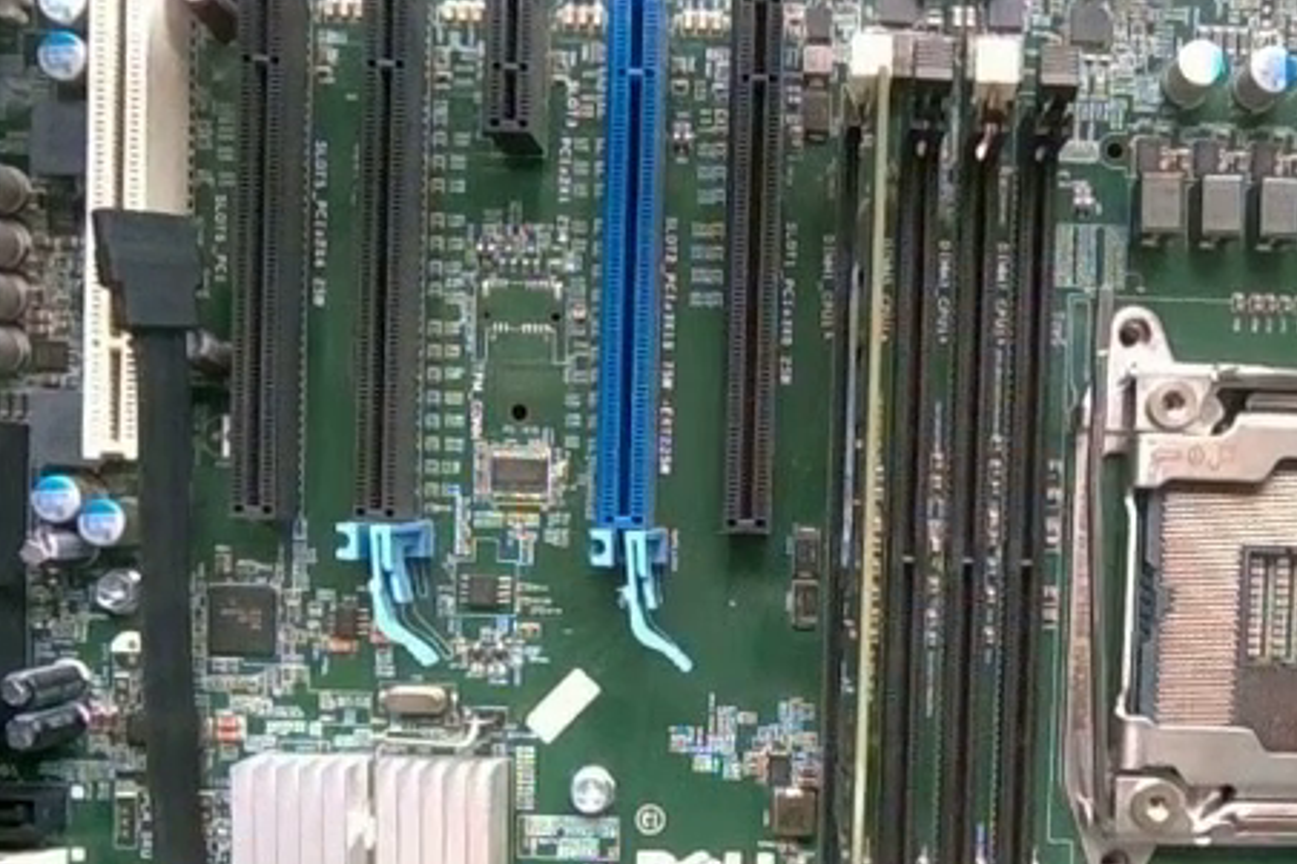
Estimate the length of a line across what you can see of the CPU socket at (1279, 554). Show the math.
True size ≈ 8.4 cm
Endpoints: (1277, 844), (1281, 367)
Apparent size = √((1281 - 1277)² + (844 - 367)²) = 477 px
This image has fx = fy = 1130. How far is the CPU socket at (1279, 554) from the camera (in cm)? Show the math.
Depth = focal length × true size / apparent size = 1130 × 8.4 / 477 = 19.9 cm
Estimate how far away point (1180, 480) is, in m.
0.20
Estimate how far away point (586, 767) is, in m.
0.20
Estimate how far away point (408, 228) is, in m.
0.19
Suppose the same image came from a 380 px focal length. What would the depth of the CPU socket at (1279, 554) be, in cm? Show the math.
Depth = focal length × true size / apparent size = 380 × 8.4 / 477 = 6.7 cm
